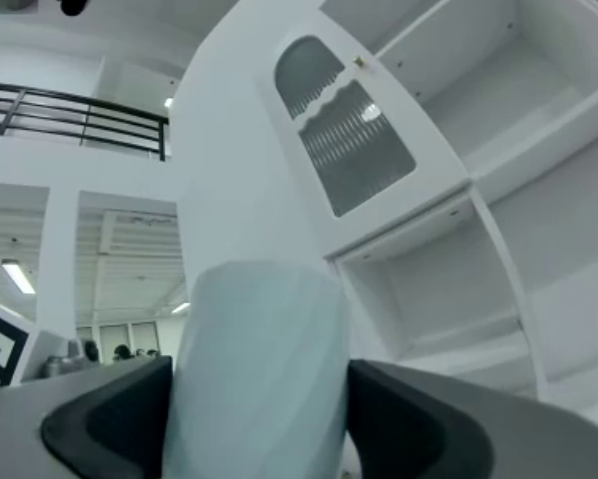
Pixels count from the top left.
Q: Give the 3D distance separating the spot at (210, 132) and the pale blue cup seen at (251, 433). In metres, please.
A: 1.72 m.
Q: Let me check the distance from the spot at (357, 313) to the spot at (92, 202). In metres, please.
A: 1.95 m.
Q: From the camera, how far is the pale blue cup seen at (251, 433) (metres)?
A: 0.06 m.
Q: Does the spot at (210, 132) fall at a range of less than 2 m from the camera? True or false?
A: True.
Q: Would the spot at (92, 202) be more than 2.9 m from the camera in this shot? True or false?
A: False.
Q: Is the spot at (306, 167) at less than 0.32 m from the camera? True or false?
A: False.
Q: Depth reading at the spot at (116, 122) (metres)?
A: 1.90 m.
